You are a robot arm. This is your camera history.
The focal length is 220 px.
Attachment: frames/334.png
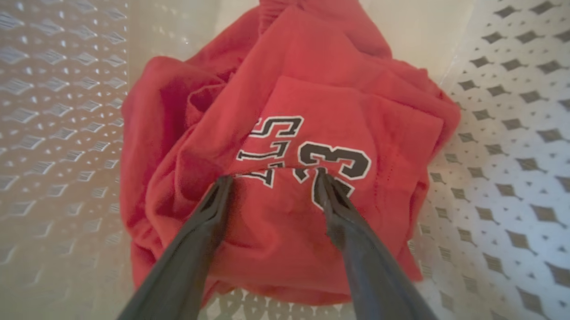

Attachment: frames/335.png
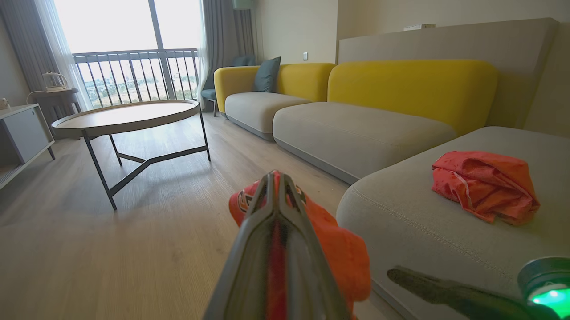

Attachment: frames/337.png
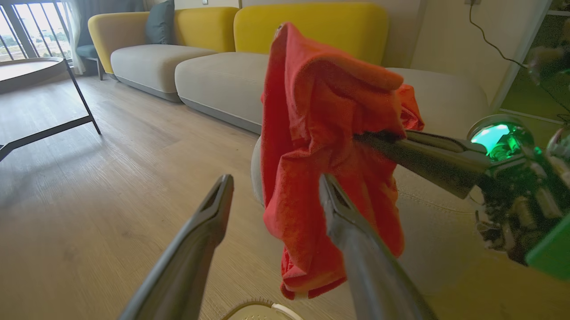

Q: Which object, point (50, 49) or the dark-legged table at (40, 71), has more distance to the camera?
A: Point (50, 49) is more distant.
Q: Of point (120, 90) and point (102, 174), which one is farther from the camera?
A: Point (120, 90) is the farther one.
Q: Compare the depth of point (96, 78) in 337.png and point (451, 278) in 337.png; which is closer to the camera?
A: Pretty sure it's point (451, 278) in 337.png.
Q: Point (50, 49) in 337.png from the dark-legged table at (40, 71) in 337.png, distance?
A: They're about 250.9 cm apart.
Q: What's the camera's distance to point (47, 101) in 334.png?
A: 9.6 cm.
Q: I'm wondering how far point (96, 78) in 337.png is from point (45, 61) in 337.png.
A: Just about 175.1 cm.
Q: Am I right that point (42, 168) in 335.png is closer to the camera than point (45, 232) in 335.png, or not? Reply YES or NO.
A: NO
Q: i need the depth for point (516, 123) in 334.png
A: Maybe 8.7 cm.
